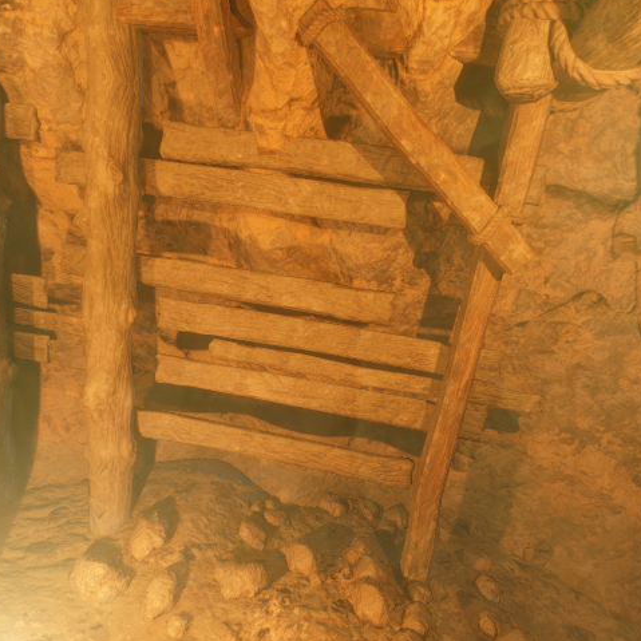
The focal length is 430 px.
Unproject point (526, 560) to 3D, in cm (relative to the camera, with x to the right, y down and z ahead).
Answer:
(181, 211, 383)

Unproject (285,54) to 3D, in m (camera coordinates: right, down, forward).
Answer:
(-0.21, -1.59, 2.56)

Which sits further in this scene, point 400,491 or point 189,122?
point 400,491

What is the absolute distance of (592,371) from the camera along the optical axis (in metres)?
3.54

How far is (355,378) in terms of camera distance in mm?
3357

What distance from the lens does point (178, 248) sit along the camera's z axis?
12.2 feet

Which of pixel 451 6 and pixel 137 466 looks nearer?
pixel 451 6

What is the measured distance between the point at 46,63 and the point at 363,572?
176 inches

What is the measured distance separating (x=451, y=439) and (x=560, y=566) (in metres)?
1.76

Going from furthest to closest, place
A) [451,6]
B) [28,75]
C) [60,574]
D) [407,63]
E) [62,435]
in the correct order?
[62,435] → [60,574] → [28,75] → [407,63] → [451,6]

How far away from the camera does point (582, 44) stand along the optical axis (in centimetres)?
200

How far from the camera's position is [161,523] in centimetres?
349

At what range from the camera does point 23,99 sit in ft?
10.1

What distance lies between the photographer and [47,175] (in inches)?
134

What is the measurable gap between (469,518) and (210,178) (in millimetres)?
3743

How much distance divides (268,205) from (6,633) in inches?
131

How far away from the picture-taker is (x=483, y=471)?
396 cm

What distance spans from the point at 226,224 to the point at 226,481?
2573 mm

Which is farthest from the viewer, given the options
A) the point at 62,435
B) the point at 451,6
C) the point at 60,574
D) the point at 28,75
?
the point at 62,435

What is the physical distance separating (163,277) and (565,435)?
141 inches

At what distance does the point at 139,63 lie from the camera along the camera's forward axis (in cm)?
284

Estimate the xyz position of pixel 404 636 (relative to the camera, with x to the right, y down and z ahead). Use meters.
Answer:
(0.56, 2.10, 2.85)

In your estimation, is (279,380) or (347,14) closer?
(347,14)
